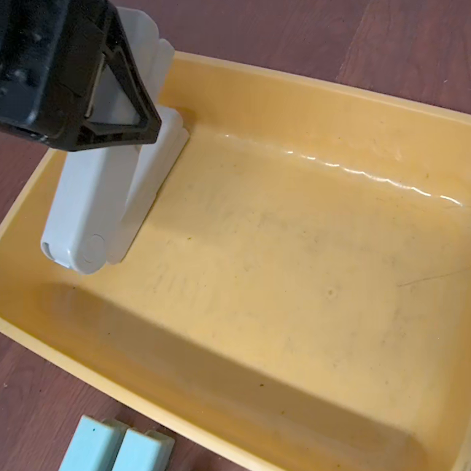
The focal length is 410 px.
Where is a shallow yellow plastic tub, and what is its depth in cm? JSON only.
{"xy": [296, 322], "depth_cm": 32.0}
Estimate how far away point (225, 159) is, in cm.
38.2
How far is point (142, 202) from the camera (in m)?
0.362
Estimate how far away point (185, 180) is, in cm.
38.0
